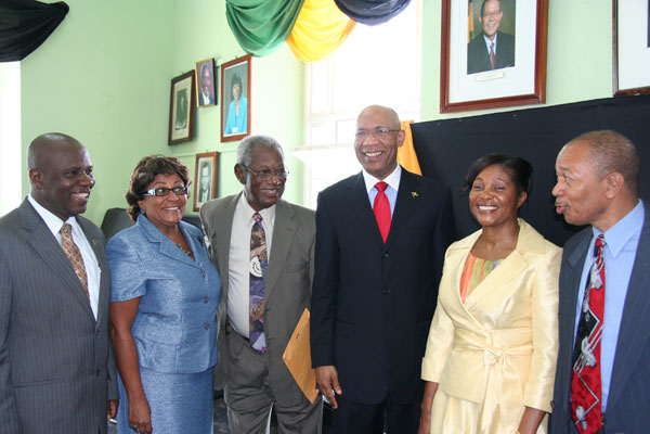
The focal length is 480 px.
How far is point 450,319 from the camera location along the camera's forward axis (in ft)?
5.89

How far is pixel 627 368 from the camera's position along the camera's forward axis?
1.27m

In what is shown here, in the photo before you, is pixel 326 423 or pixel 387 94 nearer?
pixel 326 423

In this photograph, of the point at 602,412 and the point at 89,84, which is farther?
the point at 89,84

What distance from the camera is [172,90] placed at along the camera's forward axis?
6109 mm

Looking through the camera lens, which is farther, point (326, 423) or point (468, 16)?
point (326, 423)

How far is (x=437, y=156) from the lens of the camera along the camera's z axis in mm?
2564

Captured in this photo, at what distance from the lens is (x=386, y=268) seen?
6.12ft

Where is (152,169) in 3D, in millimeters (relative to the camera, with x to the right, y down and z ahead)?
(-709, -193, 1951)

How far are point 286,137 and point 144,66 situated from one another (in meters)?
2.51

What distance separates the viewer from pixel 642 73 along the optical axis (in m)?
2.17

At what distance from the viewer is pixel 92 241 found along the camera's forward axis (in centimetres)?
182

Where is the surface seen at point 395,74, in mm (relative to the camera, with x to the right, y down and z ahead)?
(585, -1174, 3920)

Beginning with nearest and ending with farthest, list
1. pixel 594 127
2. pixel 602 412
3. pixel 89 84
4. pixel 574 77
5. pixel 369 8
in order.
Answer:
pixel 602 412 < pixel 594 127 < pixel 574 77 < pixel 369 8 < pixel 89 84

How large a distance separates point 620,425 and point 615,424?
10mm

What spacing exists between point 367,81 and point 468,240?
2.70m

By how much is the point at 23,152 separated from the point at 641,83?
5.72m

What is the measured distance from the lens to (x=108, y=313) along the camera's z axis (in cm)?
180

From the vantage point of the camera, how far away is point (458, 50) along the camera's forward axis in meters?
2.84

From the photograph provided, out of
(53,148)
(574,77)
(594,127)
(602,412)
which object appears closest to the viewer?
(602,412)

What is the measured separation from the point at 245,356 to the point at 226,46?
401 cm

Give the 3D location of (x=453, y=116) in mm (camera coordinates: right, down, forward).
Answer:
(791, -618, 2932)

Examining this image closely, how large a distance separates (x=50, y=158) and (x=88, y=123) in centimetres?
452
